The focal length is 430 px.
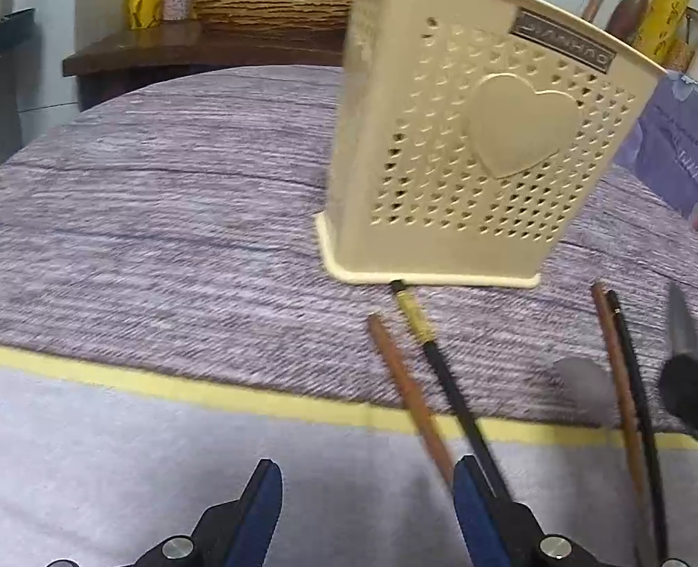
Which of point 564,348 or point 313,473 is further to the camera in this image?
point 564,348

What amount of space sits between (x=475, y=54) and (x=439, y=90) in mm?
21

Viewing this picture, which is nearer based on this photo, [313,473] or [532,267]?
[313,473]

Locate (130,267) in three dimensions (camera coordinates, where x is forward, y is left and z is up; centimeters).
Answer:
(19.9, 11.3, 1.2)

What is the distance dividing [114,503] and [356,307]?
0.137 m

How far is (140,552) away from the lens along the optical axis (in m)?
0.105

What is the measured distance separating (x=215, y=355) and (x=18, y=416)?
9.3 cm

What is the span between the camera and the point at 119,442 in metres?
0.133

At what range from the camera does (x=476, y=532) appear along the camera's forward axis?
0.086 metres

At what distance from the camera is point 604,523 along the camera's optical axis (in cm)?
13.5

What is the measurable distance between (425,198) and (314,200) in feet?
0.315

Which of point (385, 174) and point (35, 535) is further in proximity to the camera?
point (385, 174)

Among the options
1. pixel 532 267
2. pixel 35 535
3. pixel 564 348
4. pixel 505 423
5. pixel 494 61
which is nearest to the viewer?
pixel 35 535

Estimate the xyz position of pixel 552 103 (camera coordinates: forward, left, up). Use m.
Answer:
(0.154, -0.084, 0.080)

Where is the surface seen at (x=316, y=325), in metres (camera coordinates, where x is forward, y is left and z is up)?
(0.191, 0.015, -0.019)

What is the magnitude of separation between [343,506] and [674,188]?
98.0cm

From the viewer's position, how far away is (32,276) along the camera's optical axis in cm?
18.4

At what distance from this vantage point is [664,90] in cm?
75.6

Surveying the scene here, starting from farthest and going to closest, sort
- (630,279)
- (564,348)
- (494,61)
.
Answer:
(630,279) > (564,348) > (494,61)

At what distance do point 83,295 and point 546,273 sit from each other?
272mm

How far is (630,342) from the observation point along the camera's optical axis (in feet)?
0.717

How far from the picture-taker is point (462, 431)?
16.1 centimetres

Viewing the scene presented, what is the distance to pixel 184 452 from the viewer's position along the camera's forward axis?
0.445ft
